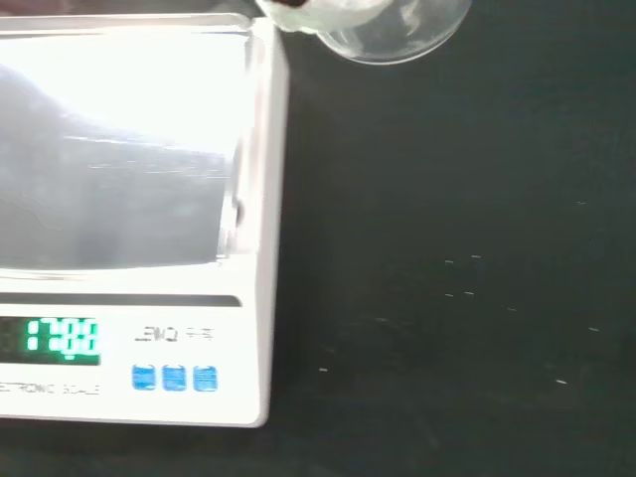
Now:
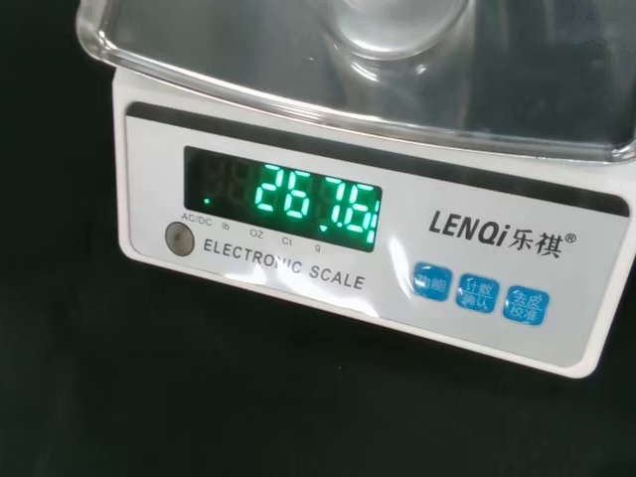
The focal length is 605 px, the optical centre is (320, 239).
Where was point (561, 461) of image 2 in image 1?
out of view
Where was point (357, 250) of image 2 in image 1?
[90, 366]
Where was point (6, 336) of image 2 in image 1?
out of view
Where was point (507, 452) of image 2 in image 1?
out of view
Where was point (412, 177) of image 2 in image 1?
[116, 307]
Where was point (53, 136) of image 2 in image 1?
out of view
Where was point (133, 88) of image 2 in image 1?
out of view
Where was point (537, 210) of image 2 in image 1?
[192, 313]
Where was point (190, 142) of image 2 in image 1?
out of view
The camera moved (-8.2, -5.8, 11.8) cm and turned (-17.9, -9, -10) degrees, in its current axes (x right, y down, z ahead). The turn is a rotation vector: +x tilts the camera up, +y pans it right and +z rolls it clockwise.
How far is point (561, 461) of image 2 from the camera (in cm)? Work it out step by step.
Same point in image 1: out of view, so can't triangulate
Estimated depth ~ 22.7 cm
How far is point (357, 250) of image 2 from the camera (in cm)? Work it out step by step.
Same point in image 1: (90, 366)
Lens distortion: small
Corrected for the turn = (90, 366) rotated by (17.9, 9, 10) degrees = (194, 142)
Disparity in x = 194 - 357 = -163 px
Pixels from centre = 194 - 320 = -126 px
Depth = (focal length * move right - pixels from centre * move ahead) / disparity = (605 * (-8.2) - (-126) * 11.8) / (-163) = (-4961 - (-1486.8)) / (-163) = -3474.2 / (-163) = 21.3 cm
